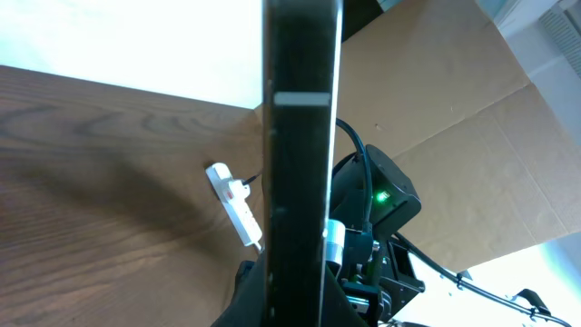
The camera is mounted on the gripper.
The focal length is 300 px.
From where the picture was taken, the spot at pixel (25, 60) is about 43.3 cm away.
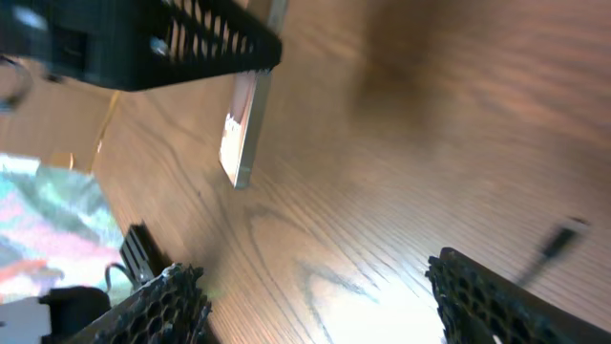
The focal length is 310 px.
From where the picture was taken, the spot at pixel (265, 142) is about 40.2 cm away.
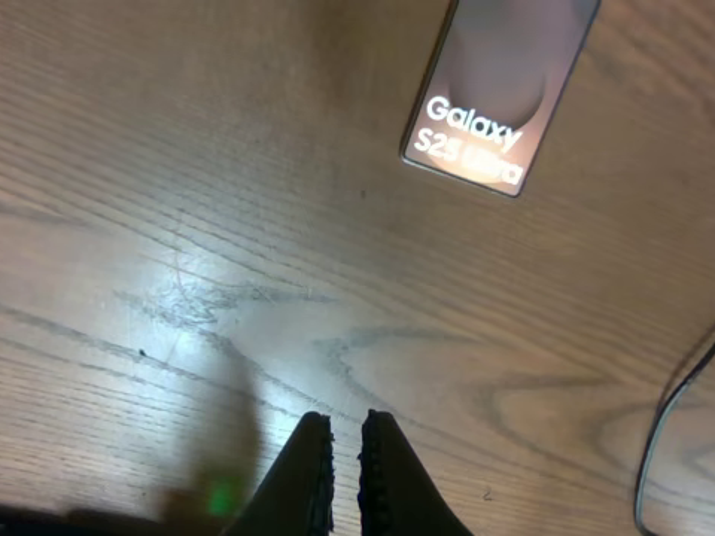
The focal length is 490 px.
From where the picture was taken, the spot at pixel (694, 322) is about 34.7 cm away.
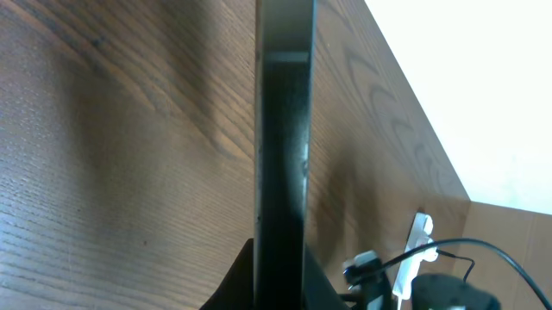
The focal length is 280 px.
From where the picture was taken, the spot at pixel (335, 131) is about 44.9 cm away.
